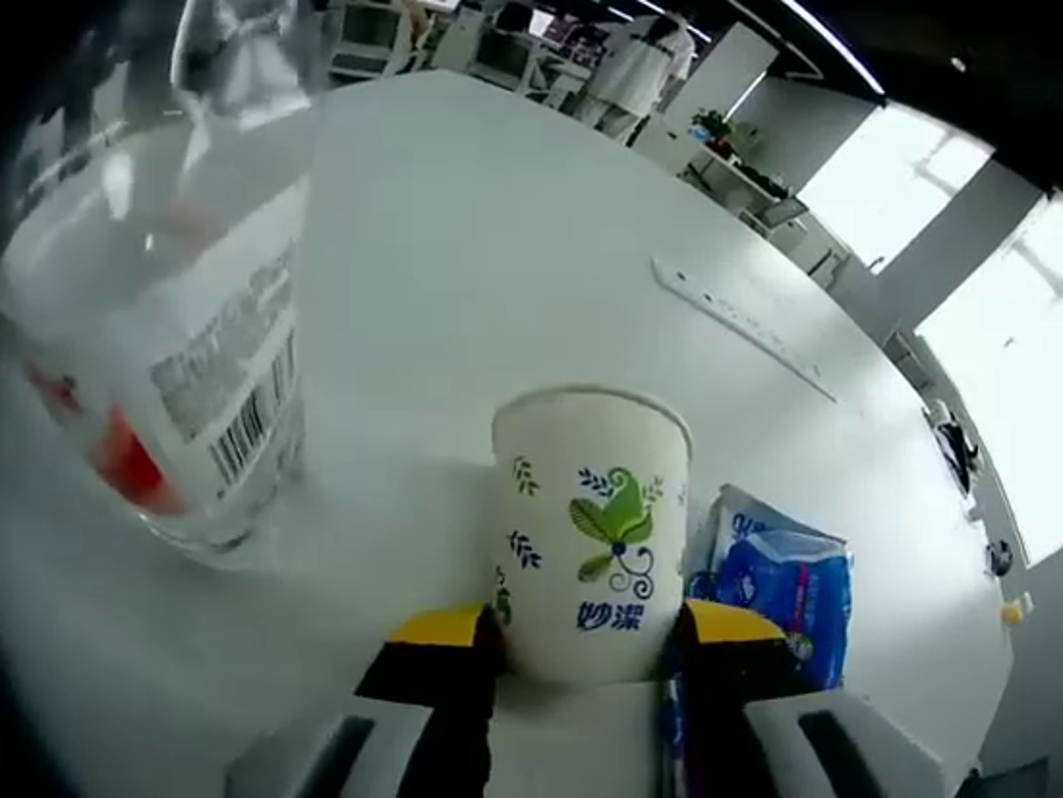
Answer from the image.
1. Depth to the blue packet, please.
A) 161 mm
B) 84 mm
A
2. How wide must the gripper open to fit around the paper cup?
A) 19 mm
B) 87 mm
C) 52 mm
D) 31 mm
C
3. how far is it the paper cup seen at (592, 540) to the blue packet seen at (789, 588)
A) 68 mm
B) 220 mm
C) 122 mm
C
